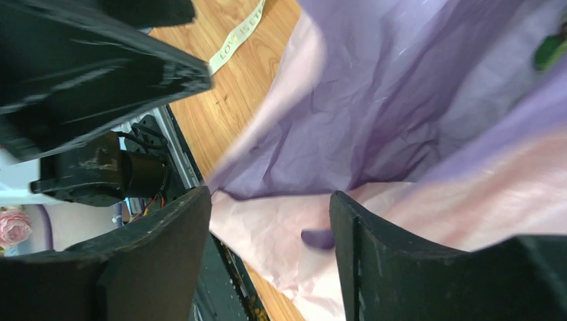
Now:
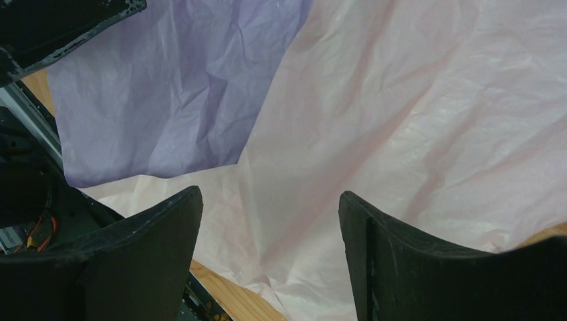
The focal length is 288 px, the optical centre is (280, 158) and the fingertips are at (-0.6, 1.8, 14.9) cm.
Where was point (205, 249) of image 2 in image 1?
[255, 257]
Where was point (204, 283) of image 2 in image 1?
[253, 279]
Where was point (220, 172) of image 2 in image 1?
[279, 200]
